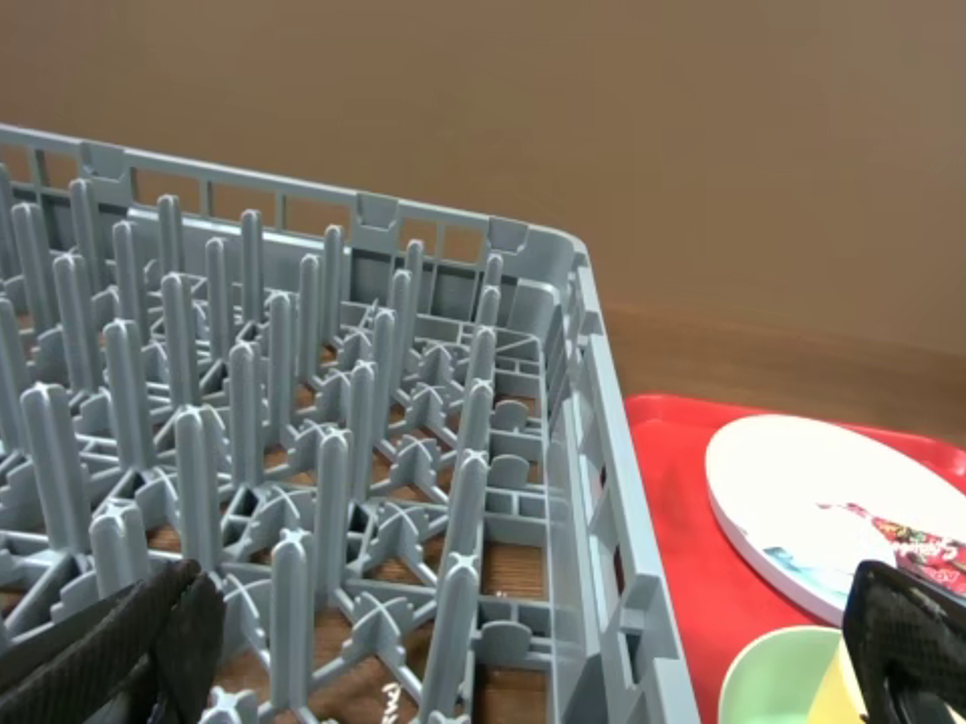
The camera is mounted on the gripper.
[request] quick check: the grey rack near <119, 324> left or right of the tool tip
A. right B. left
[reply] B. left
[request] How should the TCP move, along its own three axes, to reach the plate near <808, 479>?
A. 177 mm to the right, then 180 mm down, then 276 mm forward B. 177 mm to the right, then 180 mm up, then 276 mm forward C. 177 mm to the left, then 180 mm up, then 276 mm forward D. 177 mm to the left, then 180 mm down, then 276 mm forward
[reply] A. 177 mm to the right, then 180 mm down, then 276 mm forward
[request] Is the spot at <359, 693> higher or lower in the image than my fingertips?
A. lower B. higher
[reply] A. lower
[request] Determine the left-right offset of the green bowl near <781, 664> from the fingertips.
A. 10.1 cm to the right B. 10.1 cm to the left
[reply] A. 10.1 cm to the right
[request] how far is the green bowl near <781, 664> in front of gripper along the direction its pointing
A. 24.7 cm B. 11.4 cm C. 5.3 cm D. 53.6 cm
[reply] B. 11.4 cm
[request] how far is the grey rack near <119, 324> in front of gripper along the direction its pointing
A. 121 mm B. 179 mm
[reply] B. 179 mm
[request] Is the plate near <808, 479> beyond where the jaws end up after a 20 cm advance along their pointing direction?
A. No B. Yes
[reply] B. Yes
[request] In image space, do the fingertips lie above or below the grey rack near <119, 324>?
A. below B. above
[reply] A. below
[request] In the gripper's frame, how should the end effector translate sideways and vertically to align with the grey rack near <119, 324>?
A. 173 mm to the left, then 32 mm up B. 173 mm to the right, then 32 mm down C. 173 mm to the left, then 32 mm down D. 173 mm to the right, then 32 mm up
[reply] C. 173 mm to the left, then 32 mm down
